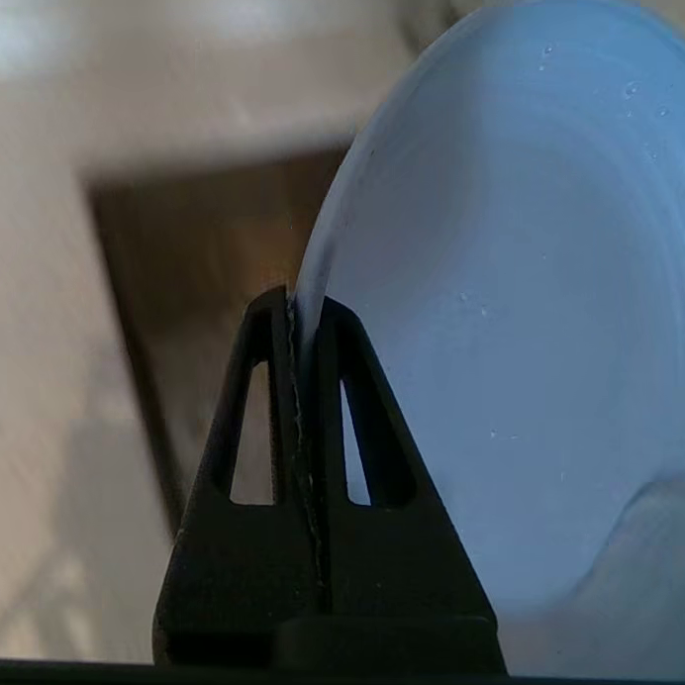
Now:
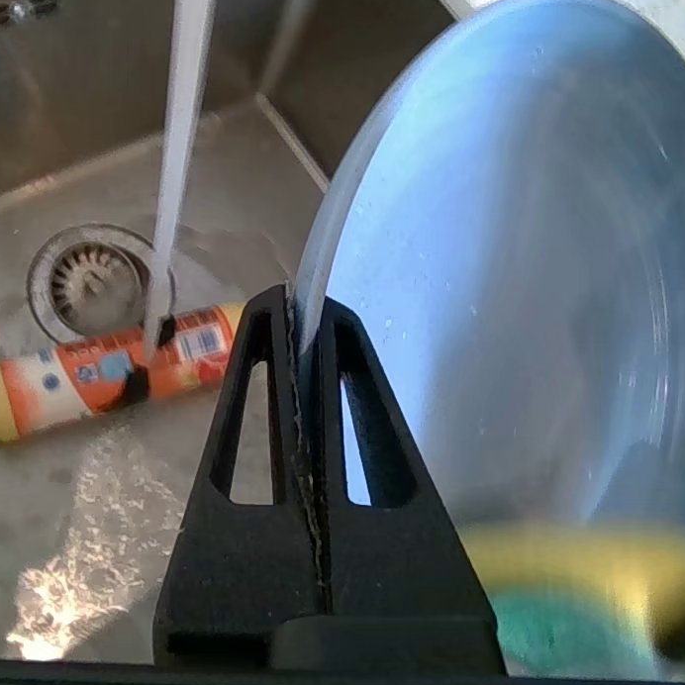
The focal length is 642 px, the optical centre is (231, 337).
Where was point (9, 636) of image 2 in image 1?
out of view
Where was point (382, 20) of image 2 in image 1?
out of view
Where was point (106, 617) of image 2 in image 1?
out of view
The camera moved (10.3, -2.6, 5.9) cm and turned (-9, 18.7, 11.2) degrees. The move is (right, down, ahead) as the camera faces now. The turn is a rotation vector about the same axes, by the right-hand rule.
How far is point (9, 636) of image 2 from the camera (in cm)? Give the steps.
Match in image 1: out of view, so can't triangulate
Depth ≈ 41.9 cm
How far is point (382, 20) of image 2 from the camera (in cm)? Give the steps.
Match in image 1: out of view, so can't triangulate
Depth ≈ 46.7 cm
